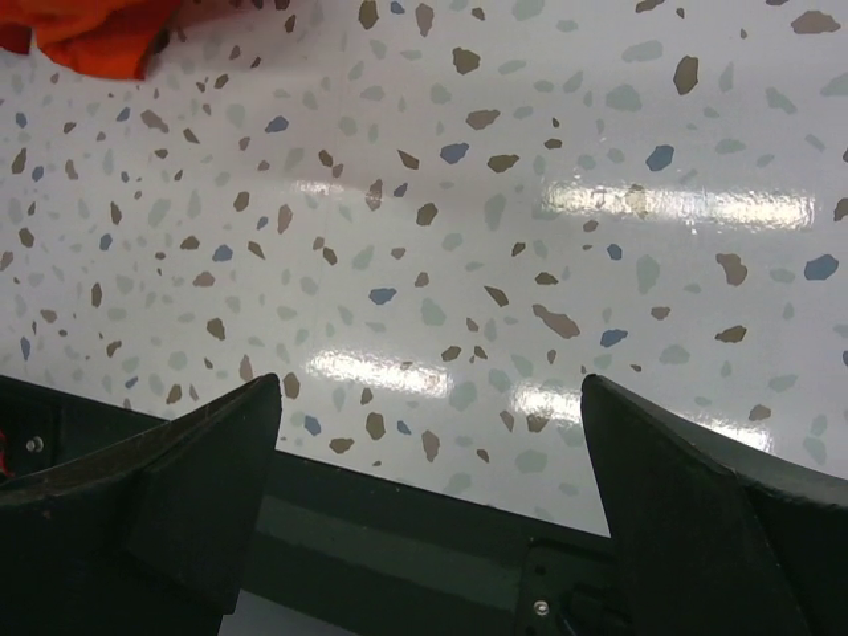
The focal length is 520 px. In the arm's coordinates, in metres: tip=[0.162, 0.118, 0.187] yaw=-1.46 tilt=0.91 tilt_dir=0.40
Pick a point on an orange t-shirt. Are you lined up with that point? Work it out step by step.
Orange t-shirt: at (101, 39)
Where the gripper would land, going straight down: (533, 351)
Offset right in the picture ≈ -0.329 m
Offset up in the picture ≈ 0.236 m
Picture right, in the arm's axes = (cos(yaw), sin(yaw)) = (cos(-1.46), sin(-1.46)) = (0.111, -0.994)
Picture up, in the arm's axes = (-sin(yaw), cos(yaw)) = (0.994, 0.111)
Move = offset right * picture right + offset up * picture up = -0.329 * (0.111, -0.994) + 0.236 * (0.994, 0.111) = (0.198, 0.353) m
Target = tip + move = (0.162, 0.118) + (0.198, 0.353) = (0.360, 0.471) m
Distance to move = sqrt(0.198^2 + 0.353^2) = 0.405 m
Lined up (within 0.02 m)? 0.405 >= 0.02, so no
